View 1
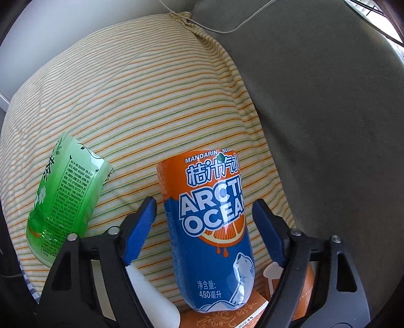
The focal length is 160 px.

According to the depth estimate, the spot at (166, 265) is 5 in from the camera.
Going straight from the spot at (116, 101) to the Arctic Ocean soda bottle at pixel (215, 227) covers 6 in.
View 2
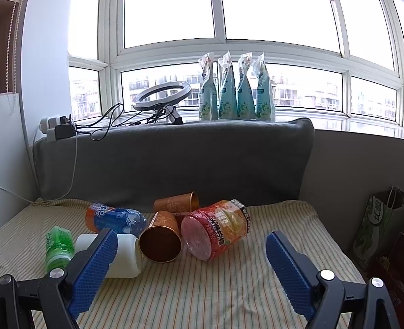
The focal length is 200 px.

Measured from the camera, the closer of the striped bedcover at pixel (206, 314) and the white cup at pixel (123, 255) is the striped bedcover.
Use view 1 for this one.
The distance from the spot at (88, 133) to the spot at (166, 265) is 6 in.
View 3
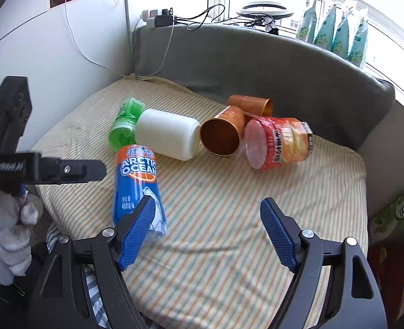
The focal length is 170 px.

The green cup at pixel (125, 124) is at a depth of 10 in.
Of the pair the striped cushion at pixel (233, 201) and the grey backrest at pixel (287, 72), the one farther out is the grey backrest.
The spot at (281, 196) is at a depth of 9 in.
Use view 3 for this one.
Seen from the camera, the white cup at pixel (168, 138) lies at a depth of 10 in.
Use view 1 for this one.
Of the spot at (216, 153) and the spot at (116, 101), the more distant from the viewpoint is the spot at (116, 101).
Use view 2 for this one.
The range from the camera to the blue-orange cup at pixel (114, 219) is 13 in.
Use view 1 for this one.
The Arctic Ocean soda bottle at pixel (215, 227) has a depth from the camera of 3 in.
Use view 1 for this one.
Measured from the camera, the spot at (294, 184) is 7 in away.
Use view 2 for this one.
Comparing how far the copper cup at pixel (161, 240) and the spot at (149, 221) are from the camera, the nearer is the copper cup at pixel (161, 240).
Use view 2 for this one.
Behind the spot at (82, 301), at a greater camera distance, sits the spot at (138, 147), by 17 in.
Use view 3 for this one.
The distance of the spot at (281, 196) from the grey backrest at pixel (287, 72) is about 11 in.
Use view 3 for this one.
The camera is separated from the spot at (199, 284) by 6 in.
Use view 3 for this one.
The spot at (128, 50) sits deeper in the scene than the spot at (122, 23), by 4 in.
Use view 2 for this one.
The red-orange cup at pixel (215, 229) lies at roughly 11 in from the camera.
